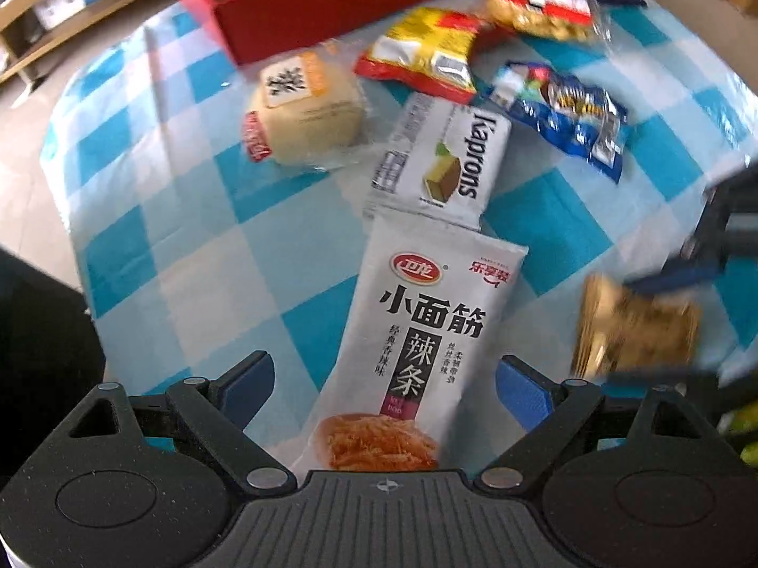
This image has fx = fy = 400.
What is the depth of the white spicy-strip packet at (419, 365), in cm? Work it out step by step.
Physical size ≈ 5.4 cm
Opposite edges: (342, 339), (470, 382)
Size in the image = √((470 − 342)² + (382 − 339)²) = 135 px
Depth = focal length × physical size / size in the image = 400 × 5.4 / 135 = 16.0 cm
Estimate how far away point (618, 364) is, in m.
0.157
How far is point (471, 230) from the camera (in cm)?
18.2
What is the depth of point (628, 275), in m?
0.178
